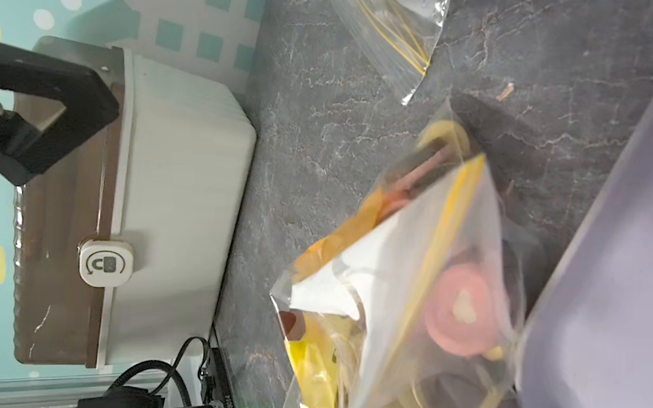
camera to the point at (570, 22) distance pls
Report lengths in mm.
175
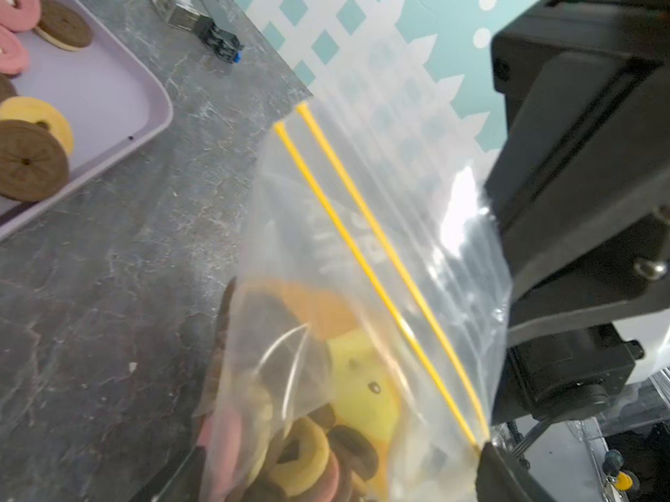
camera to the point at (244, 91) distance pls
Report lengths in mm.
369
